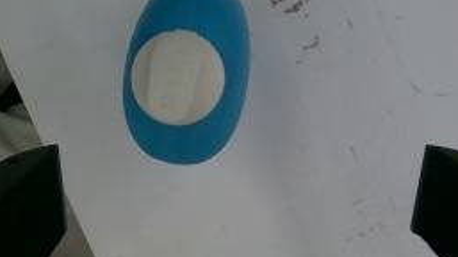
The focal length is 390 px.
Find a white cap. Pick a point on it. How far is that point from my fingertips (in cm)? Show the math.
Where the fingertips would meet: pixel (233, 161), depth ≈ 11.2 cm
White cap: pixel (179, 66), depth ≈ 12.6 cm
Ahead = object depth - fingertip depth = 12.6 - 11.2 = 1.4 cm
Right of the fingertips ≈ -1.6 cm
Down from the fingertips ≈ -3.0 cm
Total distance = √(ahead² + right² + down²) = √(1.4² + (-1.6)² + (-3.0)²) = 3.7 cm
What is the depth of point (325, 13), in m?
0.315
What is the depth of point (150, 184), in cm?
33.0
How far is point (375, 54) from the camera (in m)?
0.315
